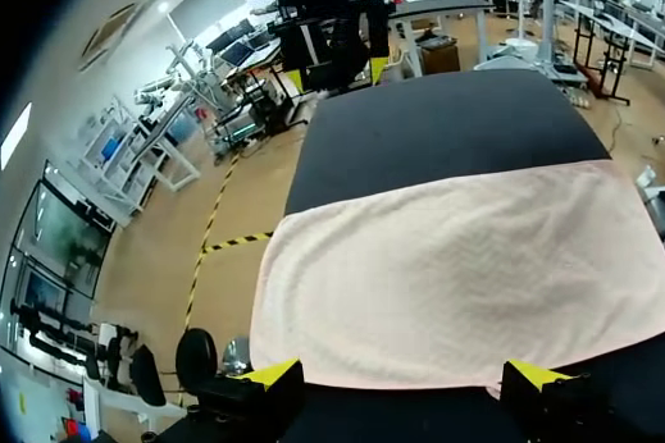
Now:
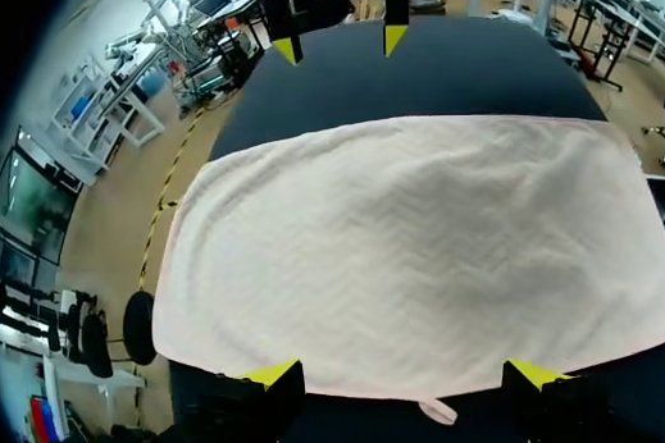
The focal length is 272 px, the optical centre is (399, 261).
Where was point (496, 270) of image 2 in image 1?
[531, 291]
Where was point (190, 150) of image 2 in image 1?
[230, 196]
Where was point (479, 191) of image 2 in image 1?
[515, 234]
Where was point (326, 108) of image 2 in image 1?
[386, 170]
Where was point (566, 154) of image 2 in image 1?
[577, 194]
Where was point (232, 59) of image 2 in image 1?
[262, 107]
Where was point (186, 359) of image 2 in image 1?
hidden
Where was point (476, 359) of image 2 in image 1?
[522, 354]
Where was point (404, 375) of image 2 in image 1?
[473, 370]
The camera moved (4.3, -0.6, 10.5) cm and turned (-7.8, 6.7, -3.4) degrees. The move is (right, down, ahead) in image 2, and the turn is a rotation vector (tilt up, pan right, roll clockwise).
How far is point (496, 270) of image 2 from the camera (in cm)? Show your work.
Match in image 1: (531, 291)
Lens distortion: too large to triangulate
Depth by eye ≈ 25.3 cm
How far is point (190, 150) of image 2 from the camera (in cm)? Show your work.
Match in image 1: (230, 196)
Lens distortion: too large to triangulate
Depth by eye ≈ 138.2 cm
